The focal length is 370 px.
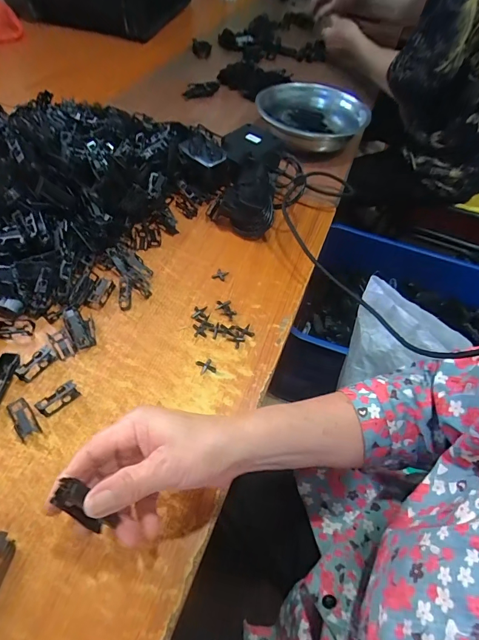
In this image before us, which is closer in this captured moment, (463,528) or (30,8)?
(463,528)

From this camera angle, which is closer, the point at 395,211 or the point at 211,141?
the point at 211,141

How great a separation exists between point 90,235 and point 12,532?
327 mm

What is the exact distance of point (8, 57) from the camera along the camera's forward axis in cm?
97.5

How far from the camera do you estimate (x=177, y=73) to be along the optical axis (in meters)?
1.05

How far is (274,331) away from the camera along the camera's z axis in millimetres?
450

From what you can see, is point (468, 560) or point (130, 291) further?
point (130, 291)

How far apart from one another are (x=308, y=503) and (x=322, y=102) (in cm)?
75.1

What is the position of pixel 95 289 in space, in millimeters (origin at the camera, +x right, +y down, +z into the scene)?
(-178, -38, 461)

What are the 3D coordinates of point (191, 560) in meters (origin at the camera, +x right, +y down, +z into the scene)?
(-0.039, 0.196, 0.306)

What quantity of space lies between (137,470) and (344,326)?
0.80 meters

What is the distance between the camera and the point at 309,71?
1.05m

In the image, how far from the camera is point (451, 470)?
314 mm

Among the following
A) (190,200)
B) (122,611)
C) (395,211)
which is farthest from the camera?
(395,211)

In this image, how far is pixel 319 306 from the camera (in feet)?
3.28

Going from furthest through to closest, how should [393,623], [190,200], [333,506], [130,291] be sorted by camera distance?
[190,200] > [130,291] > [333,506] > [393,623]

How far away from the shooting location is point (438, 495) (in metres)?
0.31

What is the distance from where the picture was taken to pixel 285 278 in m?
0.50

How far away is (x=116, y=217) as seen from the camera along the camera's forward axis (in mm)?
508

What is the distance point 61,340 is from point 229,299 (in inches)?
7.91

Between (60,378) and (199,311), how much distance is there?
168 mm

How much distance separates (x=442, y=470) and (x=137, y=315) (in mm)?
350

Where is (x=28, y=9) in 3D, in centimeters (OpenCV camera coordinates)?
(-58.3, -85.9, 103.5)
